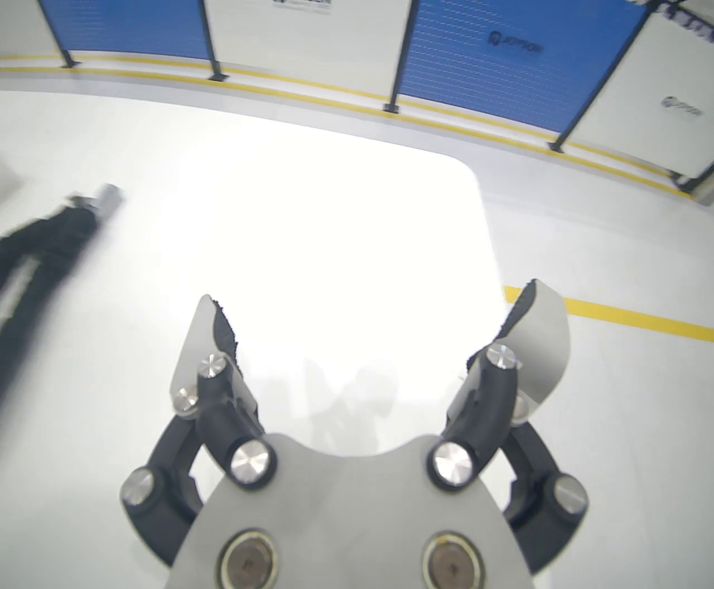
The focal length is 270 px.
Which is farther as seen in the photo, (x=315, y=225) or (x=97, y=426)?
(x=315, y=225)

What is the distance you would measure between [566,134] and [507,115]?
0.473 meters

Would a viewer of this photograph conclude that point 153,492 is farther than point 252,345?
No

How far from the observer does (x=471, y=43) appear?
1.693 m

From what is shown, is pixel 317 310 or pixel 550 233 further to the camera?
pixel 550 233

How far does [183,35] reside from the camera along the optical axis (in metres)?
1.960

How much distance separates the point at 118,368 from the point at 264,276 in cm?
13.8

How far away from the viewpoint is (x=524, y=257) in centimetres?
135.9

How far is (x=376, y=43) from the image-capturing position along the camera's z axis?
183.5cm

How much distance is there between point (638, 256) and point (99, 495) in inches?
90.17

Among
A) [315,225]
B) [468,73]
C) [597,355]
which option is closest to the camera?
[315,225]

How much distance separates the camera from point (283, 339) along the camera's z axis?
23.3cm

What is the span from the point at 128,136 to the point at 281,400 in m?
0.418

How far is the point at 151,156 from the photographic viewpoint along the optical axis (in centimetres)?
33.4

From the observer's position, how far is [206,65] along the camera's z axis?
7.109ft

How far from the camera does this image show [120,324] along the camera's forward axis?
0.220m

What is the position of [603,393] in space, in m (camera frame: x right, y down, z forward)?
(1.019, 0.450, 1.033)

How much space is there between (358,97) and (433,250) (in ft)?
7.780

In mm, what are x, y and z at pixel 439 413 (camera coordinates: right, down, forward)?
(69, 106, 215)

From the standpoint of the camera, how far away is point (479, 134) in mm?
2057

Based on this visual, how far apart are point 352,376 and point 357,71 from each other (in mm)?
2483

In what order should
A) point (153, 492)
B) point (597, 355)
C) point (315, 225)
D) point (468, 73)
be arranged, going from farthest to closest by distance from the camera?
point (468, 73), point (597, 355), point (315, 225), point (153, 492)

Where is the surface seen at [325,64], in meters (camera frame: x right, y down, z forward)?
(-0.229, -1.703, 2.018)
